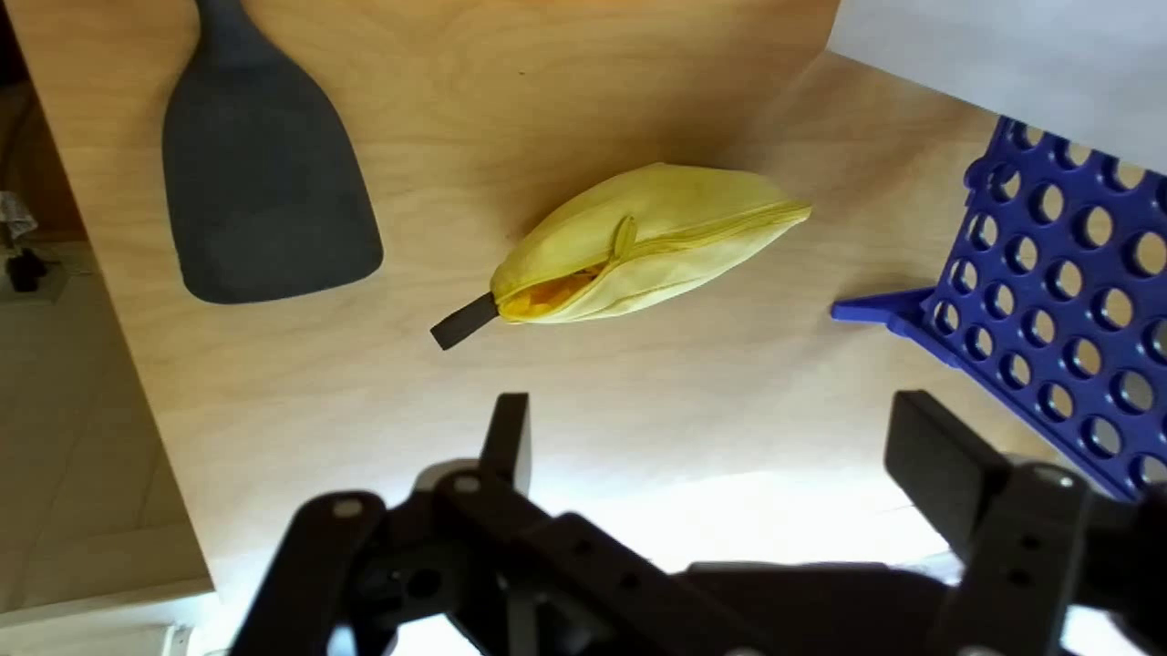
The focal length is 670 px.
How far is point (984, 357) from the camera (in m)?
0.452
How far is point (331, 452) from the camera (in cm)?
46.5
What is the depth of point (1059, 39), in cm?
29.7
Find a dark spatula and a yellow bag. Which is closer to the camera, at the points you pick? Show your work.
Dark spatula: at (273, 224), depth ~ 32.6 cm
Yellow bag: at (670, 221), depth ~ 38.0 cm
Depths: 32.6 < 38.0
Closer to the camera: dark spatula
